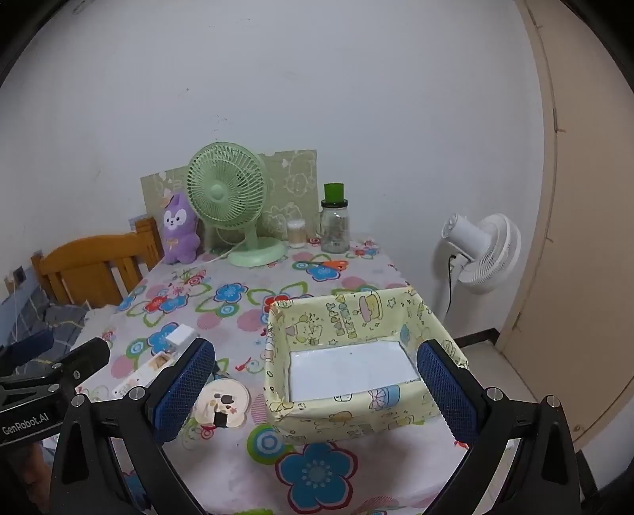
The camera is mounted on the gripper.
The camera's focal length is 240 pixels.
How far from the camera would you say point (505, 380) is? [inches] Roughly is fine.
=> 35 in
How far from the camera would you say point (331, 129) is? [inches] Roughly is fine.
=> 25 in
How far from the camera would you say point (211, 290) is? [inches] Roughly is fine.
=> 23 in
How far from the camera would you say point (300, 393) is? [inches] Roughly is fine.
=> 11 in
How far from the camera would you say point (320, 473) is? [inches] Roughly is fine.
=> 7 in
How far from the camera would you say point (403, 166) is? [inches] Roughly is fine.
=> 28 in
